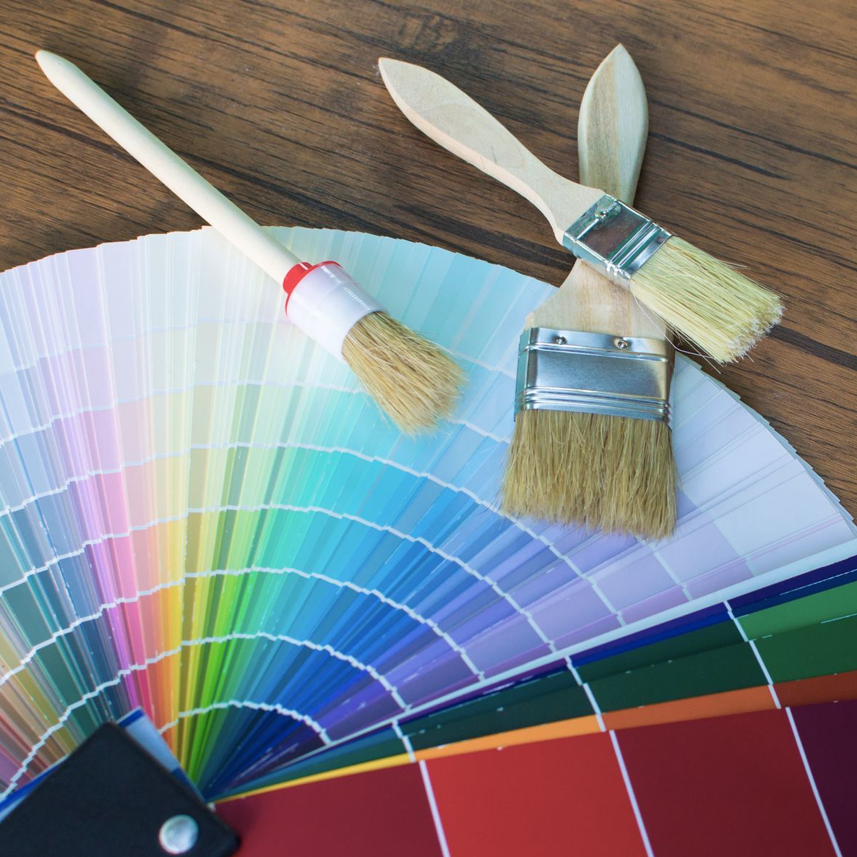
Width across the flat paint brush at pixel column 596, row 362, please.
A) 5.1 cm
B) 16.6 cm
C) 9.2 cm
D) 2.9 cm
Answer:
A) 5.1 cm
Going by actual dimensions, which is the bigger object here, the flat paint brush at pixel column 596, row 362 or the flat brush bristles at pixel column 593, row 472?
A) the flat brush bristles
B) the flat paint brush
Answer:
B) the flat paint brush
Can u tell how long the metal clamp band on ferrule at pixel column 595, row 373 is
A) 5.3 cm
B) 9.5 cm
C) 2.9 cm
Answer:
A) 5.3 cm
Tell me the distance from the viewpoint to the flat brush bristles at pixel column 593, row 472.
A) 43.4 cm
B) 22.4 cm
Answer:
A) 43.4 cm
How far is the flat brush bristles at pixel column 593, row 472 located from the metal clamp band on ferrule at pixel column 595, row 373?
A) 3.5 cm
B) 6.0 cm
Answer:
A) 3.5 cm
